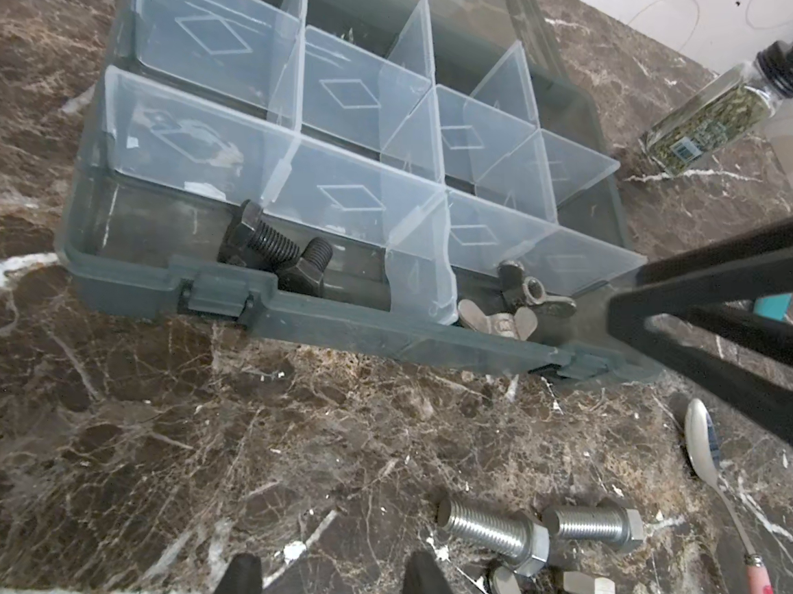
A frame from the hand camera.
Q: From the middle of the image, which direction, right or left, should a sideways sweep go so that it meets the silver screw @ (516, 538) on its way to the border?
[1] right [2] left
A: 1
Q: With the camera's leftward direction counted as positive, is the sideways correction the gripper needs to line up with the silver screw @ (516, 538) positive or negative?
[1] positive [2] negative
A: 2
